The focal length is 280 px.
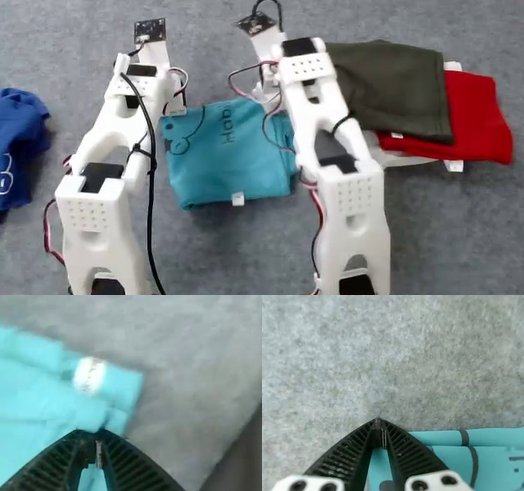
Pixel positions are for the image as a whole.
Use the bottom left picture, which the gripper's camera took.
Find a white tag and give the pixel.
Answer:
(89, 374)

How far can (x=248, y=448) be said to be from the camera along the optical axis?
13.6 cm

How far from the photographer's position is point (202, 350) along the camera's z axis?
129 mm

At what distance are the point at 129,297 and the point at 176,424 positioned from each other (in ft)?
0.212

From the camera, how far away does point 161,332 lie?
0.411 ft

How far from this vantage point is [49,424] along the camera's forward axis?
126mm

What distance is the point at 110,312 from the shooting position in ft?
0.397

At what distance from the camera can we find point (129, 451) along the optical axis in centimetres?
11.2

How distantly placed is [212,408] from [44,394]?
0.265 feet

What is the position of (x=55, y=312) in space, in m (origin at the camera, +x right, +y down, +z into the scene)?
(-0.033, -0.035, 0.119)

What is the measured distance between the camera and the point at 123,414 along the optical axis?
0.423 ft

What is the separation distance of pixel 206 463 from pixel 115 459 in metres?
0.061

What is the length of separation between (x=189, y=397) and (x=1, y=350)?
0.291ft

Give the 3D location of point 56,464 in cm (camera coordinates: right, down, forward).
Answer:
(-2.8, 2.7, 10.3)

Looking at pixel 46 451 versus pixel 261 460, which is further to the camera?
pixel 261 460

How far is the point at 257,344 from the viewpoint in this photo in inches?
5.14

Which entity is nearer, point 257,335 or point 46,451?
point 46,451
